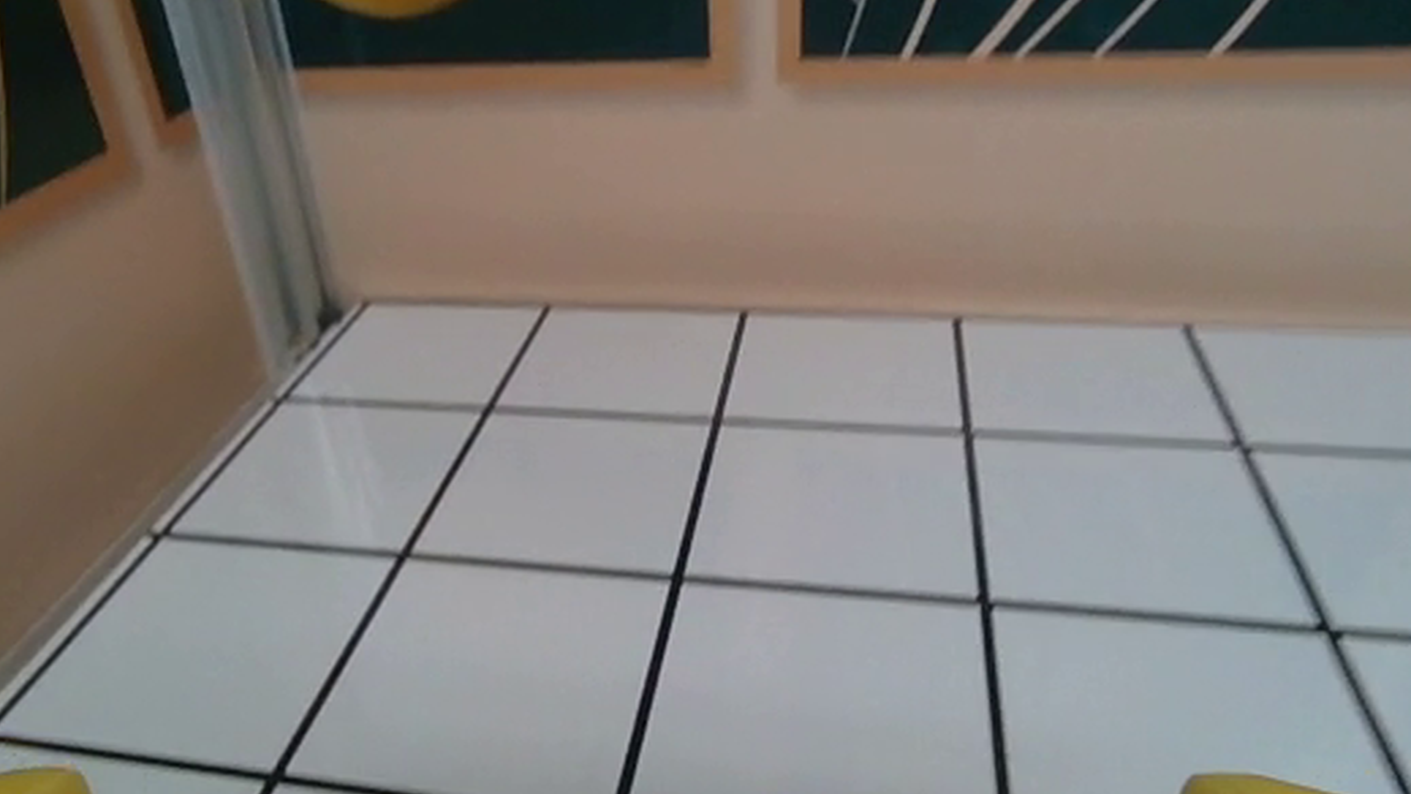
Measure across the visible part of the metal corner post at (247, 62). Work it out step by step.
Actual span ≈ 5.3 cm
Endpoints: (185, 77), (289, 53)
Apparent span = √((289 - 185)² + (77 - 53)²) = 107 px
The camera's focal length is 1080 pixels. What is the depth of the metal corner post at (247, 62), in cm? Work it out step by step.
Distance from the camera = focal length · actual span / apparent span = 1080 · 5.3 / 107 = 53.5 cm
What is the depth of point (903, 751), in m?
0.30
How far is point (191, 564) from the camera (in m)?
0.39
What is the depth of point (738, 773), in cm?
29.4
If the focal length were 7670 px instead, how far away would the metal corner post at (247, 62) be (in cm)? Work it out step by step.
Distance from the camera = focal length · actual span / apparent span = 7670 · 5.3 / 107 = 379.9 cm
